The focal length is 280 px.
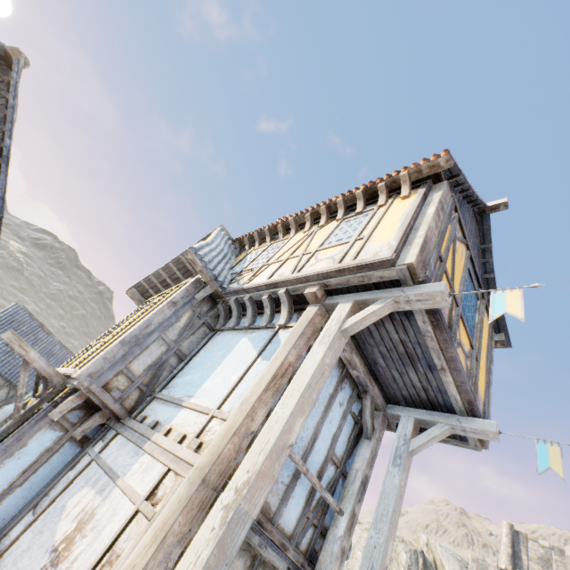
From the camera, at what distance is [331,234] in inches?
241

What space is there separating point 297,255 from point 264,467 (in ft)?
13.5

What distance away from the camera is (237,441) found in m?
3.18

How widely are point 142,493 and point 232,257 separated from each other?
21.2 feet

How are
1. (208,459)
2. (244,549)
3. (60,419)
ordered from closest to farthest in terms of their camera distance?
(208,459) → (244,549) → (60,419)

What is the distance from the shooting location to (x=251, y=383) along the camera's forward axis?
4.13 meters

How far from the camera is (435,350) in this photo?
425 centimetres

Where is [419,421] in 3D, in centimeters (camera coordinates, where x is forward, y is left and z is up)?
(520, -245, -250)

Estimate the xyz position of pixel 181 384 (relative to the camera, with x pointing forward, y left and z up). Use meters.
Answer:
(5.20, 1.89, -1.81)

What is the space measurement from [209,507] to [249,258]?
604 cm

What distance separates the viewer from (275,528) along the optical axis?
3.79 meters

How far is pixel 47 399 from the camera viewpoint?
17.9 feet

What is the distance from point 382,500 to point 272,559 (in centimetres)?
241

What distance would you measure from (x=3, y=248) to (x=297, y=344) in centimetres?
9905

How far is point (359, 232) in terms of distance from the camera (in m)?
5.22

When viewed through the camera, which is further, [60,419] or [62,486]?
[60,419]

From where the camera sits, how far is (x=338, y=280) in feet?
14.5

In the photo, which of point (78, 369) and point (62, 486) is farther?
point (78, 369)

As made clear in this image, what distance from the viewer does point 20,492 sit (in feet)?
14.7

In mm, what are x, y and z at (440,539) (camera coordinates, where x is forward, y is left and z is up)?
(67000, -36536, -59777)

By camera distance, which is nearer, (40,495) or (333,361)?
(333,361)

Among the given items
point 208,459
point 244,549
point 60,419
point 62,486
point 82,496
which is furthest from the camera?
point 60,419

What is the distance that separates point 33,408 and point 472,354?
8101 millimetres
